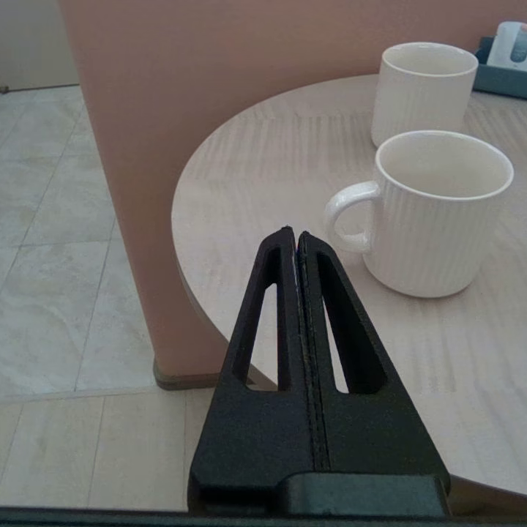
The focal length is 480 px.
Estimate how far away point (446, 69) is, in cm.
47.3
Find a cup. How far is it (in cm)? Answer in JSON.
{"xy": [422, 91], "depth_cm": 43.6}
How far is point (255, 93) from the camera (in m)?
0.66
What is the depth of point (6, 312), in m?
1.23
